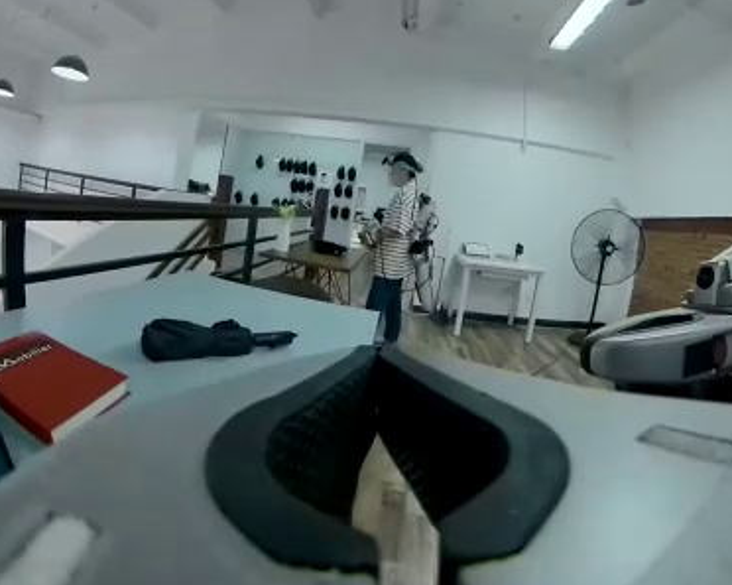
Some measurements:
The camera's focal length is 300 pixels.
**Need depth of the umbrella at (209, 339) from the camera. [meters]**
Approximately 0.61 meters.

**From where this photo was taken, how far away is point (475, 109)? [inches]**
Approximately 110 inches.

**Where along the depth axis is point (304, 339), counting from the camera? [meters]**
Approximately 0.80 meters.

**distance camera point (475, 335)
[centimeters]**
Approximately 302 centimeters.

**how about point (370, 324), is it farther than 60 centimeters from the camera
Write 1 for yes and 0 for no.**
1

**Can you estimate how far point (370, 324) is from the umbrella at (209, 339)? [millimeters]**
Approximately 509 millimeters.

